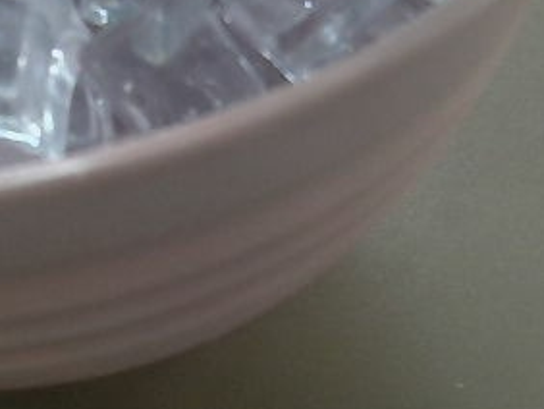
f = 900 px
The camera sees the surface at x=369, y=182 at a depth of 114 millimetres.
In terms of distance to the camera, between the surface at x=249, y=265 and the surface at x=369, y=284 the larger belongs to the surface at x=369, y=284.
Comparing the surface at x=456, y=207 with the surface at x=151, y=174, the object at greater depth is the surface at x=456, y=207.
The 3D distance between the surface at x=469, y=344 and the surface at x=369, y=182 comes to 107 millimetres.
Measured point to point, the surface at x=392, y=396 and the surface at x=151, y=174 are 131 millimetres apart.
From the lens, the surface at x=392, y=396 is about 199 millimetres away.
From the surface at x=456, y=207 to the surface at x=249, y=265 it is 116 millimetres.
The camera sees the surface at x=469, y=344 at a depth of 209 millimetres.
